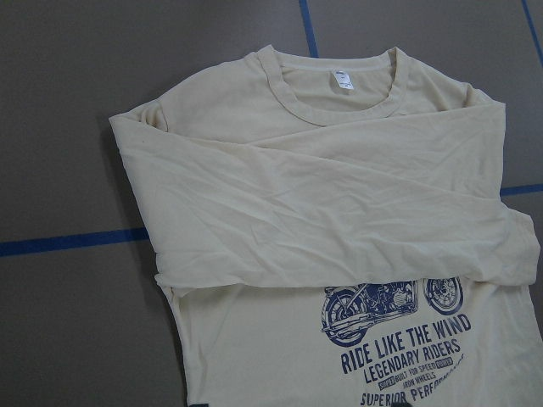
Does point column 207, row 162 appear deeper in the image than point column 501, row 141? Return a boolean.
False
What distance separates point column 338, row 259 from the camera (inches)? No need to be exact.
15
What depth does the camera see point column 351, row 365 at (inches)? No need to be exact.
14
